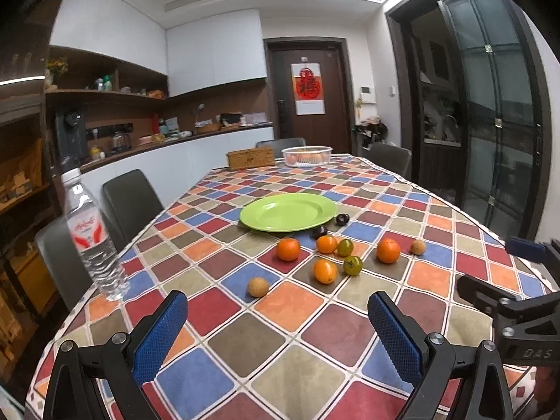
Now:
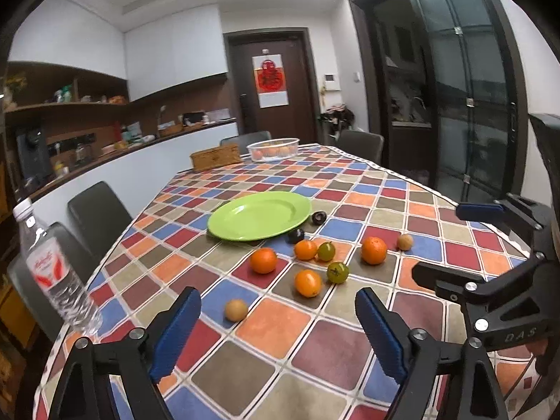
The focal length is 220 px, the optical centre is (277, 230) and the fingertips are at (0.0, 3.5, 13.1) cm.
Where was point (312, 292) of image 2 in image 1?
[327, 279]
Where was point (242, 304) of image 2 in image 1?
[264, 283]
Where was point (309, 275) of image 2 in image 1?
[326, 263]
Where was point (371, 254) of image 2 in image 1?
[385, 253]
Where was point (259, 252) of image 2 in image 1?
[284, 241]
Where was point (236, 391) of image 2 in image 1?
[247, 355]
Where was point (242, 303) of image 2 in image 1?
[264, 283]
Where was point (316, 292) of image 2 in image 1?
[331, 279]
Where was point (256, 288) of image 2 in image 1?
[278, 272]
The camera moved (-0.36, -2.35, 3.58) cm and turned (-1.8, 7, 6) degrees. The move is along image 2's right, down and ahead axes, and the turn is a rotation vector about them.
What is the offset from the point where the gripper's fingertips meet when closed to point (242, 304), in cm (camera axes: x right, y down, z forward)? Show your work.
In image 1: (264, 283)
Lens distortion: too large to triangulate
Depth ≈ 23.9 cm
Right of the camera ≈ -4.0 cm
Down from the camera ≈ 8.5 cm
From the fingertips = (right, down, depth) - fingertips = (-4.0, 8.5, 23.9) - (0.0, 3.5, 13.1) = (-4.0, 5.0, 10.8) cm
Between the fingers? no
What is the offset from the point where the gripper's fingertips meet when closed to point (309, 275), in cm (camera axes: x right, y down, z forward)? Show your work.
In image 1: (326, 263)
Lens distortion: small
With the camera's turn undone = (326, 263) rotated by (1.8, -7, -6) degrees = (301, 252)
Parallax in y = 252 - 275 = -23 px
Pixels from centre = 252 - 230 = 22 px
Depth = (focal length * move down - pixels from centre * move ahead) / parallax = (220 * (-2.35) - 22 * 3.58) / (-23) = (-517 - 78.76) / (-23) = -595.76 / (-23) = 25.9 cm
Right of the camera = (x - centre x) * depth / focal length = (309 - 277) * 25.9 / 220 = 3.8 cm
Down from the camera = (y - centre y) * depth / focal length = (275 - 230) * 25.9 / 220 = 5.3 cm
From the fingertips = (right, down, depth) - fingertips = (3.8, 5.3, 25.9) - (0.0, 3.5, 13.1) = (3.8, 1.8, 12.8) cm
Between the fingers? no
